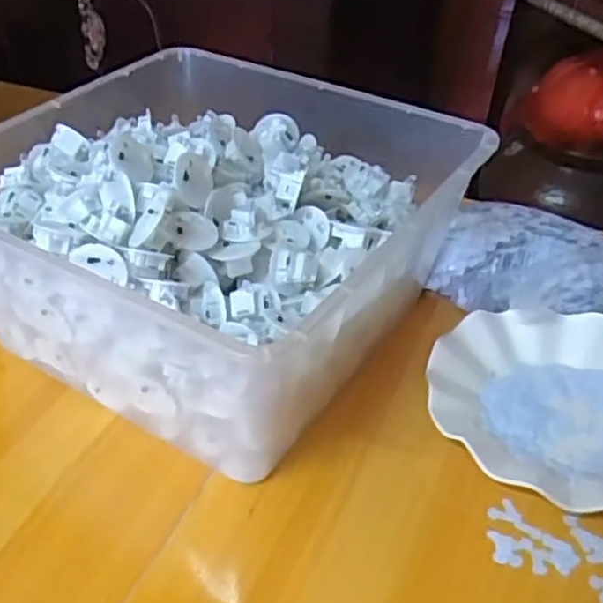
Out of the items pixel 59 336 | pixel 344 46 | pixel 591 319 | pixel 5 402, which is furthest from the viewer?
pixel 344 46

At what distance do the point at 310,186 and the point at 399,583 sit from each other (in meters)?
0.263

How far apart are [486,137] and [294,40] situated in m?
0.755

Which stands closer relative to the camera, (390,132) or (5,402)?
(5,402)

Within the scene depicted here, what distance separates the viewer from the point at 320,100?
22.88 inches

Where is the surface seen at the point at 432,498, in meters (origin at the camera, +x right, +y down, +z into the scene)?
(0.082, 0.124, 0.440)

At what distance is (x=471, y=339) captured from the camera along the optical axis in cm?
53.6

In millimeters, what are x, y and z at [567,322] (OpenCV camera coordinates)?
(201, 17, 557)

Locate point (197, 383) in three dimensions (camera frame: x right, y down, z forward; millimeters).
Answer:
(-57, 45, 379)

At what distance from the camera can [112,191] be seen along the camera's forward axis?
1.367ft

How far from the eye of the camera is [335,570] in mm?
397

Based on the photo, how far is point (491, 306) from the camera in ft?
1.865

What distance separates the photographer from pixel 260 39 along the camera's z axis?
1129 millimetres

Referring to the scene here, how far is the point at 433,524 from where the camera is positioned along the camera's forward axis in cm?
42.5

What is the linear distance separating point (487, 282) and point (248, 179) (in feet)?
0.695

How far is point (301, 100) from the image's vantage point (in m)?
0.588

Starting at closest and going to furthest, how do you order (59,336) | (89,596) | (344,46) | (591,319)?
(89,596)
(59,336)
(591,319)
(344,46)

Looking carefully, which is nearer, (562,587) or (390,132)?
(562,587)

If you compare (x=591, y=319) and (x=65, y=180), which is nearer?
(x=65, y=180)

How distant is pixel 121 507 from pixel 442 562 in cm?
20.4

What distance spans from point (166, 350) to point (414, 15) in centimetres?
99.6

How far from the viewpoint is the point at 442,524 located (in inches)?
16.77

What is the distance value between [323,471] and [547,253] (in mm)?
260
